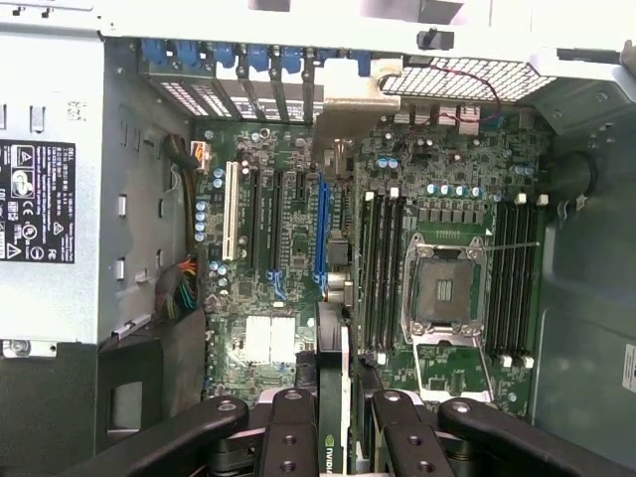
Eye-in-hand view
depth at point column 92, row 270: 0.210 m
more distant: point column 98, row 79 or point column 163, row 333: Point column 163, row 333
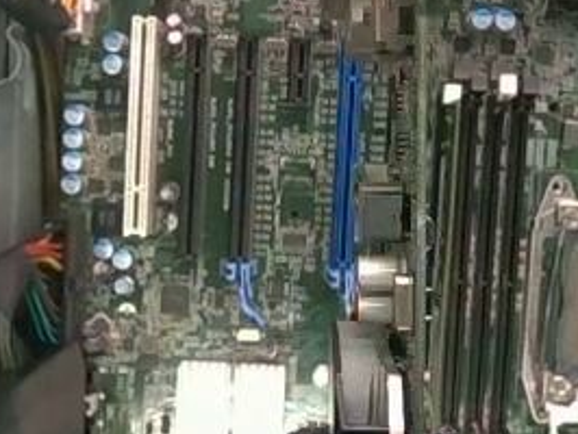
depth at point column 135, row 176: 0.336 m
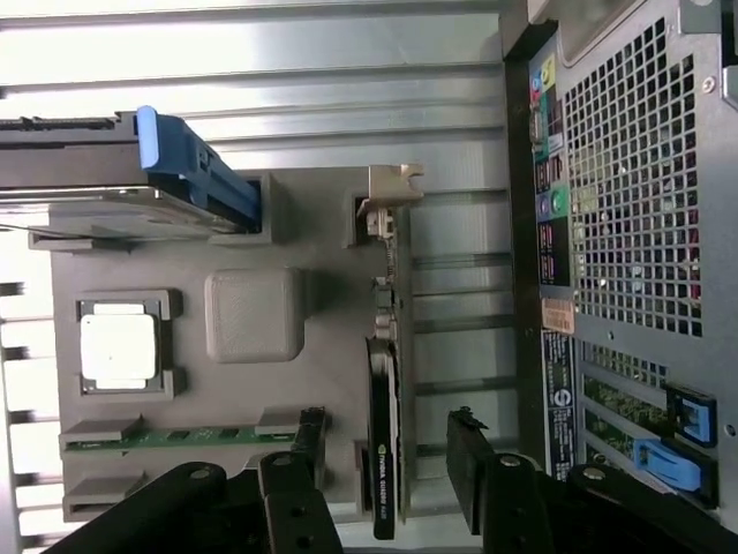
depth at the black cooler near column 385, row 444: 0.206 m
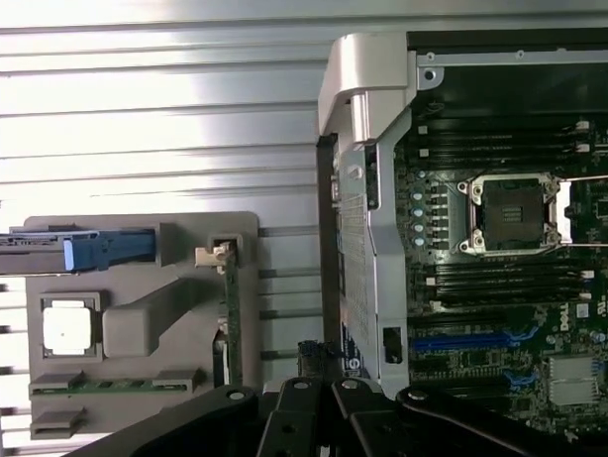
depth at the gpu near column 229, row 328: 0.293 m
